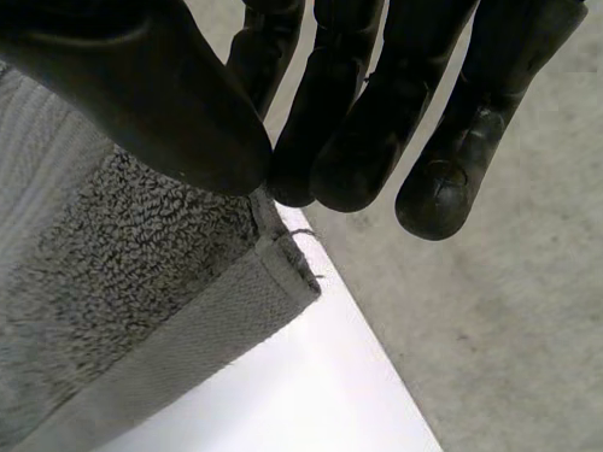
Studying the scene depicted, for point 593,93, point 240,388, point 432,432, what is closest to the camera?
point 240,388

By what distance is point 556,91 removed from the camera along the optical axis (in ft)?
1.790

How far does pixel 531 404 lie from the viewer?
58.0 centimetres

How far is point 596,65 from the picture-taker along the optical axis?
526mm

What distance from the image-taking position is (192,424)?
36.0 cm

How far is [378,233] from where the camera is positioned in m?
0.663

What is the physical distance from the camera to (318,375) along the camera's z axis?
0.521 meters

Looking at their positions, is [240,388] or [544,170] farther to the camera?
[544,170]

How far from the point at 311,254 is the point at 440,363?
22.6 cm

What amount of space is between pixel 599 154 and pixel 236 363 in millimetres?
447

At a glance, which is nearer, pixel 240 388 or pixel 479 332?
pixel 240 388

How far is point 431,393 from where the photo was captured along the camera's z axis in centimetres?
64.1

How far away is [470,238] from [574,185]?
0.127 m

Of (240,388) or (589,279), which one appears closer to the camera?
(240,388)

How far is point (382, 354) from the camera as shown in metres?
0.659

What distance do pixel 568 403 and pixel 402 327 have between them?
0.212 metres

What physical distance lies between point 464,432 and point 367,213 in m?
0.317

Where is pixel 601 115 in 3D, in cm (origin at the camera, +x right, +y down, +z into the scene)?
(32.4, -12.0, 52.7)

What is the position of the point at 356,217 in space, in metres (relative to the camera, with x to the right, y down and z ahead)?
(0.077, -0.011, 0.676)

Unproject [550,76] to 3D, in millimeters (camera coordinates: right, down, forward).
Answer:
(280, -168, 547)

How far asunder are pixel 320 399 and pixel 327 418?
0.021 m

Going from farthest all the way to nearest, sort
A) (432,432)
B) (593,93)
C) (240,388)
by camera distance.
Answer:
(432,432) → (593,93) → (240,388)

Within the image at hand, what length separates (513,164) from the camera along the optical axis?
1.880ft
